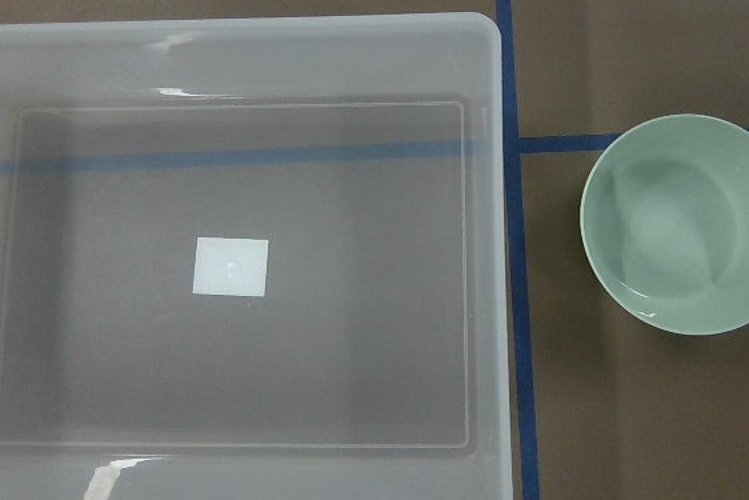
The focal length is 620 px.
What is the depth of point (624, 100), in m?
0.39
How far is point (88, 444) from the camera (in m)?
0.37
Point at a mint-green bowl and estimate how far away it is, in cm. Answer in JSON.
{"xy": [695, 227], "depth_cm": 37.6}
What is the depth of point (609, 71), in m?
0.39
